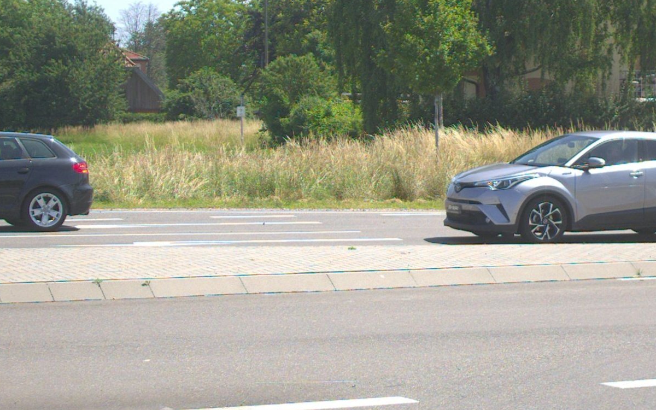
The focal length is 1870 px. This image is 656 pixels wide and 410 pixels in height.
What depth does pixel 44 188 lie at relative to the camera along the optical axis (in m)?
26.2

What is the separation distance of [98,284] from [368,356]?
4629 millimetres

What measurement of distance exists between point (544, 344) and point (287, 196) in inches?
820

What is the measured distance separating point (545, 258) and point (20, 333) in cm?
791

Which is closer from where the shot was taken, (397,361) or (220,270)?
(397,361)

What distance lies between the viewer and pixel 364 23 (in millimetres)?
67715

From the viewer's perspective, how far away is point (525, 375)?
12770mm

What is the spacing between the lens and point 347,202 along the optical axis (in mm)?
33983

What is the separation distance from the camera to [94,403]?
11.1 meters

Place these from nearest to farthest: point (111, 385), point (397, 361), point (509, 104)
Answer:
1. point (111, 385)
2. point (397, 361)
3. point (509, 104)

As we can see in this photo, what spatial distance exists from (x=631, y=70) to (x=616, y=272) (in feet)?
169

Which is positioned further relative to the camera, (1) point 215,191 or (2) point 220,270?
(1) point 215,191

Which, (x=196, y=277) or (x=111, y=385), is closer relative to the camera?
(x=111, y=385)

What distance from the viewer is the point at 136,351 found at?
13.6 metres

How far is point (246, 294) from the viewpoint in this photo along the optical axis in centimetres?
1807

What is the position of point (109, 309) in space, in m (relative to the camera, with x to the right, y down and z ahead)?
(-1.93, 0.92, 16.59)

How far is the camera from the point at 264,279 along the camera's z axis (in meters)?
18.4

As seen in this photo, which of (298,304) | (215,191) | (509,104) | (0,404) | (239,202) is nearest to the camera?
(0,404)

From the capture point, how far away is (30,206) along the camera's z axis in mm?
26346

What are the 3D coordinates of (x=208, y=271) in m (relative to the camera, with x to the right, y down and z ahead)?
(-1.20, 0.66, 18.79)

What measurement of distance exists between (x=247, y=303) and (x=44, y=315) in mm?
2100

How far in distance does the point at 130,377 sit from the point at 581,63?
51779mm

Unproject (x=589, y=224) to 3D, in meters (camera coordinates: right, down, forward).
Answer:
(3.50, 0.26, 25.04)
